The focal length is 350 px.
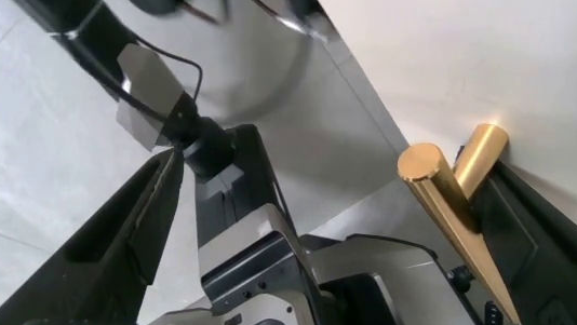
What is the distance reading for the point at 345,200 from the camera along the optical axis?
38.68 inches

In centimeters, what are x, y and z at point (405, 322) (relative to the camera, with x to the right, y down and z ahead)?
(19.1, 26.1, 56.7)

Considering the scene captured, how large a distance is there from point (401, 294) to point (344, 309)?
10.6 cm

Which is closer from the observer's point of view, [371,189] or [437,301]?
[437,301]

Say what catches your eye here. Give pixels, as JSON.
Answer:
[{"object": "gold bar", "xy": [458, 189]}]

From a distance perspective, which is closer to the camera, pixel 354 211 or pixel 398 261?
pixel 398 261

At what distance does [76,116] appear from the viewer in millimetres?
667

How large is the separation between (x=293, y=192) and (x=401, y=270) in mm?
395

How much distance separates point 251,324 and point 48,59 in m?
0.546

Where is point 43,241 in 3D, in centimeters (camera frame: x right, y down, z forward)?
(-56.4, 18.2, 81.8)

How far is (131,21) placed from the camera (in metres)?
0.611

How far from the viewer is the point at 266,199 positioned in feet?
1.611

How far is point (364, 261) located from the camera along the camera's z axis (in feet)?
2.101

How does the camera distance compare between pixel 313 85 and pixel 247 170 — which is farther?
pixel 313 85

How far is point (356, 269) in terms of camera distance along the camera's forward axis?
2.109 feet

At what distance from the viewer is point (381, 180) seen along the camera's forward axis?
0.945 m

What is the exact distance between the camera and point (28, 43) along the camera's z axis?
1.908 feet

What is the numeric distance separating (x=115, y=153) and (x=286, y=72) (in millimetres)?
387
